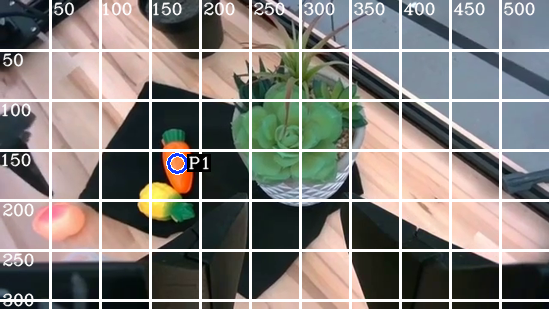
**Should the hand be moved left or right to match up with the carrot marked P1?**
Left, I think.

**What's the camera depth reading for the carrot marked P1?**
The depth is 15.1 inches.

